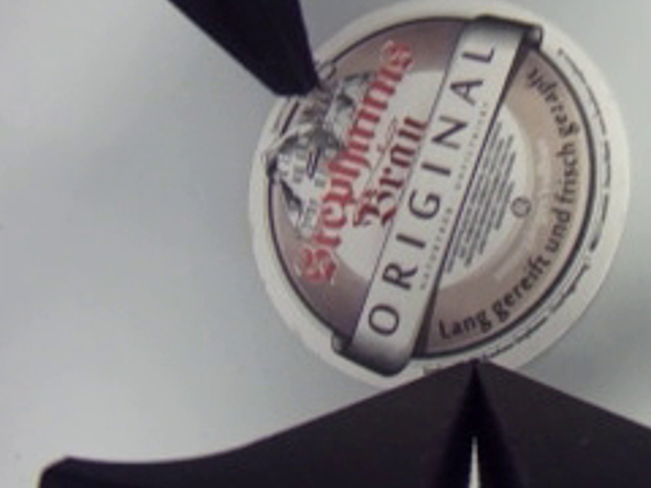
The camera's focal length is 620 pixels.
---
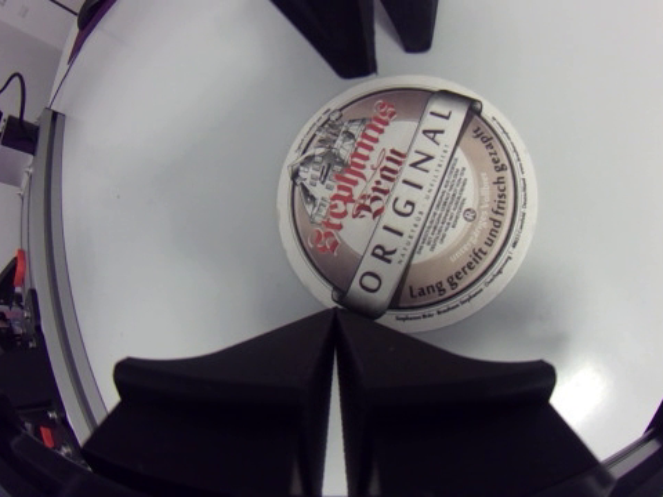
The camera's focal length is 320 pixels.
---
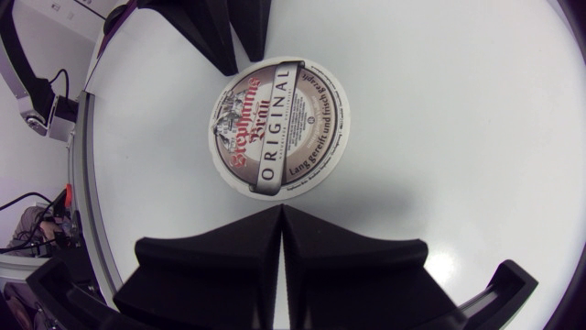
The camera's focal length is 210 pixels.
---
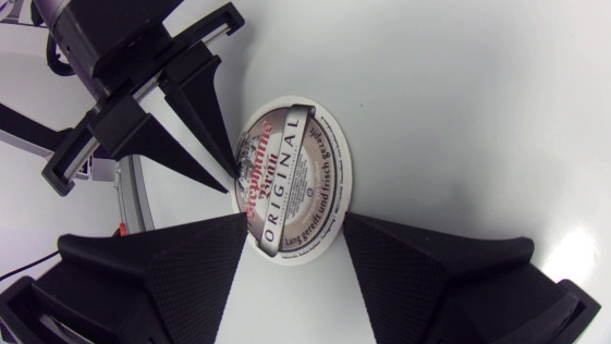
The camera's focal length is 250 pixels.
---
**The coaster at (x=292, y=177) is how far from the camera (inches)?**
roughly 5.6 in

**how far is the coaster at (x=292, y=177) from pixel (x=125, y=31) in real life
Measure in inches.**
roughly 4.5 in

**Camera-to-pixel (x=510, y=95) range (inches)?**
roughly 2.9 in

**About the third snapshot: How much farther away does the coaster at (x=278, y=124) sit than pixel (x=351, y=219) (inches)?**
roughly 1.0 in

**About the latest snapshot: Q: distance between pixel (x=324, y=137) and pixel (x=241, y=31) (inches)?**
roughly 5.5 in

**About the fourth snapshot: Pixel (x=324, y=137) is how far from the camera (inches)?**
roughly 5.1 in

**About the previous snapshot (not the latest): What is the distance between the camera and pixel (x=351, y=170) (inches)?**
roughly 4.7 in

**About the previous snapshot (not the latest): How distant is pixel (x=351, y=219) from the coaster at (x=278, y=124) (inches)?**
roughly 3.0 in

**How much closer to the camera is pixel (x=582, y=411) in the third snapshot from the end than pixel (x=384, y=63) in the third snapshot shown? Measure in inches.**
1.6 in

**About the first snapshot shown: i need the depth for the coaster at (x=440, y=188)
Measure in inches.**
roughly 6.0 in

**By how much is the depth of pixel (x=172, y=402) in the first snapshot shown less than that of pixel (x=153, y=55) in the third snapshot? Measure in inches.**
1.3 in

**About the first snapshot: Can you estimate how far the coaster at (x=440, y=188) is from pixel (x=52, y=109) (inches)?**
roughly 7.1 in

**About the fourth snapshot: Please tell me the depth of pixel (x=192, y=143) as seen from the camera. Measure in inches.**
roughly 9.1 in

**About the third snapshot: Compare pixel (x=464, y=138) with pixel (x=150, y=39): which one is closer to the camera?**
pixel (x=464, y=138)

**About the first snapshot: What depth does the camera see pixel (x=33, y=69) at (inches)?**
roughly 10.3 in

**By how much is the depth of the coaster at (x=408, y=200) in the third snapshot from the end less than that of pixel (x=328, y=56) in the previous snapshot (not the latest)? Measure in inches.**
0.8 in

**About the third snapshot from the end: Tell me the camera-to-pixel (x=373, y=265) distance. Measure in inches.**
roughly 4.7 in

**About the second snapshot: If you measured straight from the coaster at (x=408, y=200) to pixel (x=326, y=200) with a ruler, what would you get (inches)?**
roughly 1.3 in

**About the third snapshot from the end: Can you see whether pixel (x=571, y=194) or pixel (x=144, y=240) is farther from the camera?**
pixel (x=144, y=240)

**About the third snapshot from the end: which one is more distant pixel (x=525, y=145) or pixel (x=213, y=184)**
pixel (x=213, y=184)

